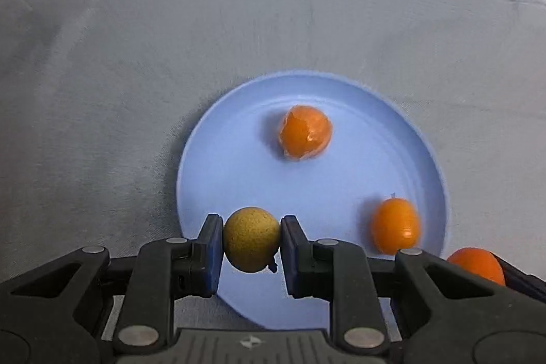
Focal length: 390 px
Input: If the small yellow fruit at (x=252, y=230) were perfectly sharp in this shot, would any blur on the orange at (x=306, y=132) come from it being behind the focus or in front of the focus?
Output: Behind the focus.
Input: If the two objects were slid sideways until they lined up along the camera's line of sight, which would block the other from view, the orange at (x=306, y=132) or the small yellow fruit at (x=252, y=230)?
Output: The small yellow fruit.
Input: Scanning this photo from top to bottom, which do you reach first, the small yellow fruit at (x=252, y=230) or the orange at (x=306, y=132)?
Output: The orange.
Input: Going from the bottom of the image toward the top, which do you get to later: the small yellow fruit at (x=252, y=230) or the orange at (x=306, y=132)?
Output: The orange.
